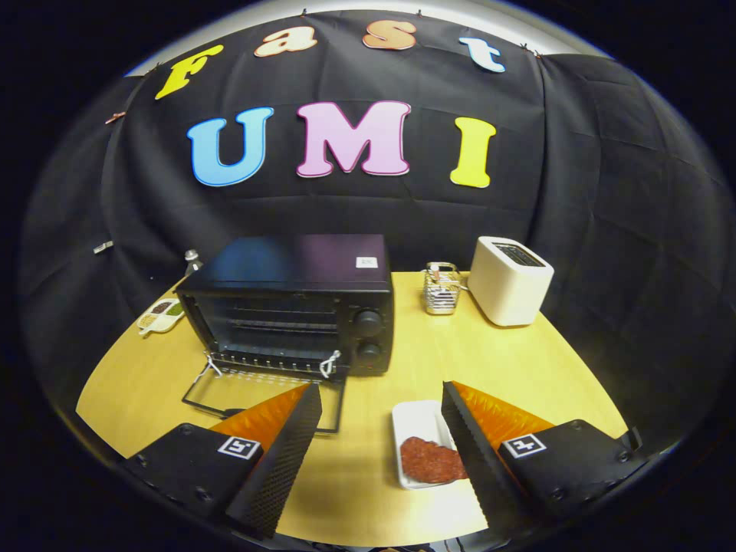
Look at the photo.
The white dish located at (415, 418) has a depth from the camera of 26.0 cm.
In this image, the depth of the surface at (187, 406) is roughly 28.4 cm.
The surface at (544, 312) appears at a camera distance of 91.0 cm.
